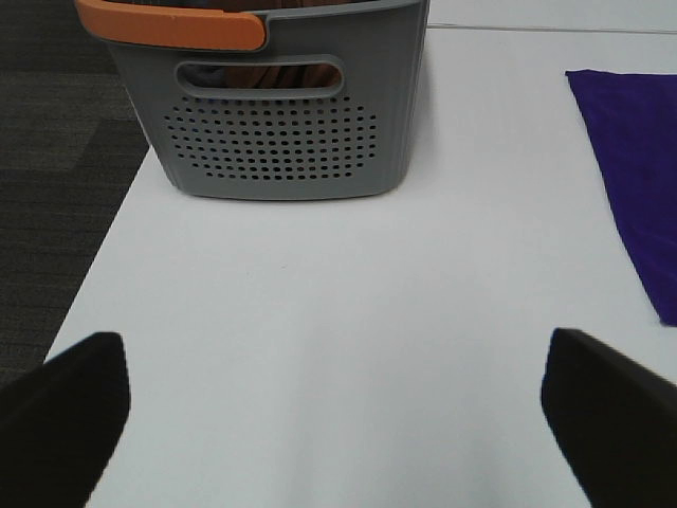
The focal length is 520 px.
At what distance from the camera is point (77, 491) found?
0.326ft

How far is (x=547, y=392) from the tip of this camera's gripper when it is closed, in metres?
0.049

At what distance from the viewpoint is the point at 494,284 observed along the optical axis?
0.422m

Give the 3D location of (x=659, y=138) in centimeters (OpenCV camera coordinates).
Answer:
(32.2, -9.3, 52.7)

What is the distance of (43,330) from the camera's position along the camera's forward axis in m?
1.235

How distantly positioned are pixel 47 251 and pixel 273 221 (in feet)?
3.794

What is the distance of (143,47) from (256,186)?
15.1 cm

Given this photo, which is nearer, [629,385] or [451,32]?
[629,385]

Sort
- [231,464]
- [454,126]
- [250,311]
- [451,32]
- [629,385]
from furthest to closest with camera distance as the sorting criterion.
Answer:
[451,32] > [454,126] > [250,311] > [231,464] > [629,385]

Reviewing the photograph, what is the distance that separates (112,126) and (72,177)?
0.238 metres

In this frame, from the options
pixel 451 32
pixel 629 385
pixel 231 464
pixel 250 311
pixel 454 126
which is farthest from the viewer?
pixel 451 32

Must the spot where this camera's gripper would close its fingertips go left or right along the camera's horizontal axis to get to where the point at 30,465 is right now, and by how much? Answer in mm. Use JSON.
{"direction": "left", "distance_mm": 49}

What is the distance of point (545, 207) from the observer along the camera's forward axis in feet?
1.552

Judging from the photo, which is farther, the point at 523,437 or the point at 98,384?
the point at 523,437

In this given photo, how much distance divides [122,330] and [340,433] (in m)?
0.186

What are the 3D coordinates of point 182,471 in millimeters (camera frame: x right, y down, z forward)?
(-99, 154, 337)

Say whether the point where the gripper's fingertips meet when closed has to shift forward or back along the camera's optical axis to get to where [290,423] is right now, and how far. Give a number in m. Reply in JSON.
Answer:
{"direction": "forward", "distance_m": 0.234}

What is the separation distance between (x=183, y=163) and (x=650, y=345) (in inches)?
15.47

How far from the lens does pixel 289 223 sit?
1.542 feet

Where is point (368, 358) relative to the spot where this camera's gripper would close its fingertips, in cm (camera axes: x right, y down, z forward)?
(2.4, 6.2, 26.4)

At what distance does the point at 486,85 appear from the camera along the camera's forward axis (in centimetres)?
59.5

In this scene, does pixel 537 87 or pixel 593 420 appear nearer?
pixel 593 420

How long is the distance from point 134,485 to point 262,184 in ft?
0.810

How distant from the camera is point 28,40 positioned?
2.065m

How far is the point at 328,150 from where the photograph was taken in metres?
0.429

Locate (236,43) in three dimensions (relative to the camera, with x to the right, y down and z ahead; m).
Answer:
(-0.064, -0.120, 0.337)

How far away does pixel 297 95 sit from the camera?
0.376 metres
